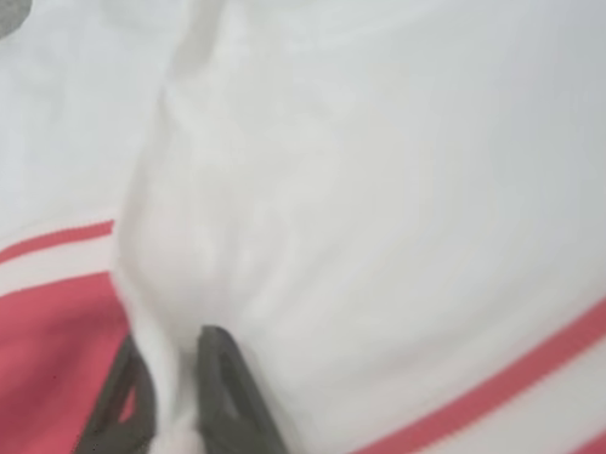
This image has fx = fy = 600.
What's the z-distance of the garment at (492, 196) from the camera? No need to be exact.
=> 11 centimetres
The spot at pixel (596, 72) and the garment at (492, 196): distance? No need to be exact.
=> 3 centimetres
Farther one, the spot at pixel (192, 444) or the spot at pixel (596, 72)?
=> the spot at pixel (596, 72)
Distance of the spot at pixel (407, 278) relative to the spot at pixel (364, 41)? No need to be exact.
=> 6 centimetres
Tell me whether the spot at pixel (377, 370) is closer to the camera than the spot at pixel (171, 134).
=> yes
Camera-to-spot at pixel (407, 278) range? No need to be exact.
=> 10 centimetres
